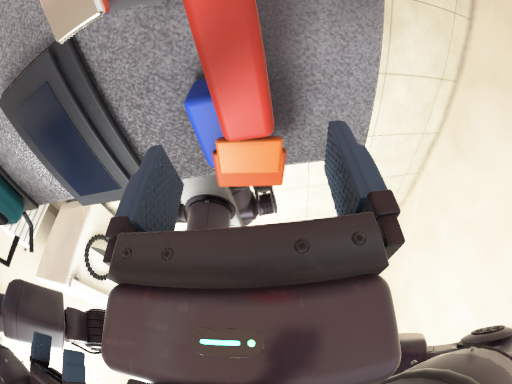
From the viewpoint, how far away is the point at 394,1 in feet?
2.02

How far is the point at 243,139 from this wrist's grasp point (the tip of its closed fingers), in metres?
0.04

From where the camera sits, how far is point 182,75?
190 mm

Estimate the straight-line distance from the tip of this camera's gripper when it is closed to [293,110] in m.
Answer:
0.13

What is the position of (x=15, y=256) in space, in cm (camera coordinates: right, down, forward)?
(-238.2, 63.9, 116.8)

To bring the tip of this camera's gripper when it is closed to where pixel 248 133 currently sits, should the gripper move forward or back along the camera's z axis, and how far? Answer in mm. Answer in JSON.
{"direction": "forward", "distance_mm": 27}

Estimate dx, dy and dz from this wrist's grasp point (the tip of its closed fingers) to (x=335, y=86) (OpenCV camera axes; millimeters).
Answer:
(89, -89, 74)

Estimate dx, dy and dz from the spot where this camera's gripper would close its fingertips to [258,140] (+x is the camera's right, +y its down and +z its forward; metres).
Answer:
(0.008, -0.019, 0.044)

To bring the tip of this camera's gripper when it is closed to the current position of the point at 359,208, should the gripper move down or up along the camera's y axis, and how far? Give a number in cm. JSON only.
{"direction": "down", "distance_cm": 2.9}

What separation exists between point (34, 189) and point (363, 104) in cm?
62.1

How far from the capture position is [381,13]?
13.6 centimetres

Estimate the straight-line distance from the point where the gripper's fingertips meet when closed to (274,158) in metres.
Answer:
0.06

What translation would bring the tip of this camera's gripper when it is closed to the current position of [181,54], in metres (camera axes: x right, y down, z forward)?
(-0.065, -0.108, 0.043)

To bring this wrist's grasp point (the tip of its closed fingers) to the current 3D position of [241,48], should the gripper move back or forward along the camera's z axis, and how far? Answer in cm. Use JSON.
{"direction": "back", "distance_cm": 2.2}

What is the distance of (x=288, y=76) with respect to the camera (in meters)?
0.20

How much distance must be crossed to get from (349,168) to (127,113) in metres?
0.24

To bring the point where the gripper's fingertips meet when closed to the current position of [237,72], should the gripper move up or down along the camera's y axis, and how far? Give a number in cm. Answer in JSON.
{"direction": "up", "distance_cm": 5.0}

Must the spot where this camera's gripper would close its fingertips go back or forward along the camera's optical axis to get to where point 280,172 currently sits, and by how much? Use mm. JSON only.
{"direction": "forward", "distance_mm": 92}

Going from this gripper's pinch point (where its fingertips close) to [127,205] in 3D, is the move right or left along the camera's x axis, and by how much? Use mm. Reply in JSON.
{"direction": "left", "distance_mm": 55}

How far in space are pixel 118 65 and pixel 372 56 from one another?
0.26 metres
